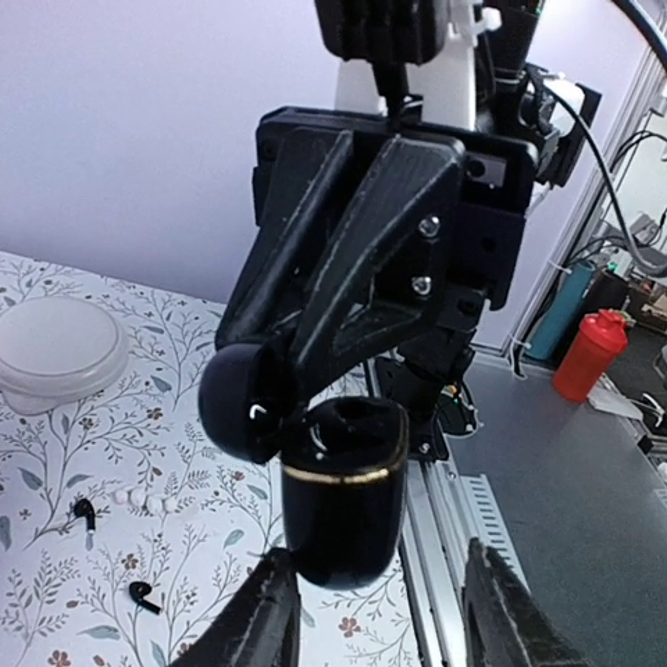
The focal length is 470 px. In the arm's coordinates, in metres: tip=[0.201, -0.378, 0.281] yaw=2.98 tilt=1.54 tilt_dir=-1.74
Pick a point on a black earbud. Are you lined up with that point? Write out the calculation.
Black earbud: pixel (139, 589)
Where the gripper would land if it went straight down: below the image
Gap right in the image ≈ -0.101 m
Gap up in the image ≈ 0.105 m
Image right, in the arm's axes = (cos(yaw), sin(yaw)) = (cos(2.98), sin(2.98)) = (-0.987, 0.161)
Image up, in the arm's axes = (-sin(yaw), cos(yaw)) = (-0.161, -0.987)
Move = gap right · image right + gap up · image up = -0.101 · (-0.987, 0.161) + 0.105 · (-0.161, -0.987) = (0.083, -0.120) m
New position = tip + move = (0.201, -0.378) + (0.083, -0.120) = (0.284, -0.498) m
Length of the move = √(0.083² + (-0.120)²) = 0.146 m
Lined up (within 0.02 m)? 0.146 ≥ 0.02, so no
